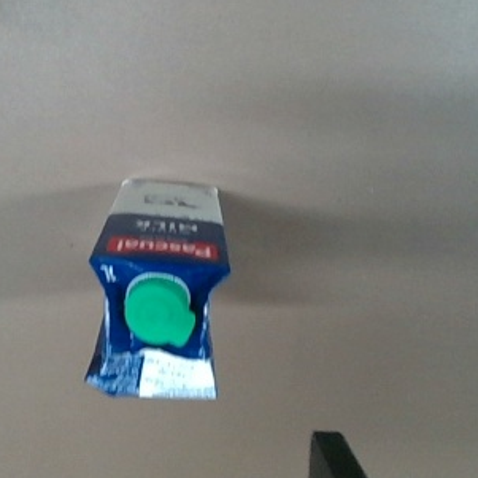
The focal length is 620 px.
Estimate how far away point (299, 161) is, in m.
0.478
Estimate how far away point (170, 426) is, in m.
0.548
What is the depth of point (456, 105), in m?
0.463
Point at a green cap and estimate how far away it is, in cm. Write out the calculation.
Location: (158, 313)
Edges: (124, 311), (192, 311)
Span in pixels = 192 - 124 = 68 px
Actual span ≈ 3.4 cm
Distance = focal length × actual span / span in pixels = 620 × 3.4 / 68 = 31.0 cm
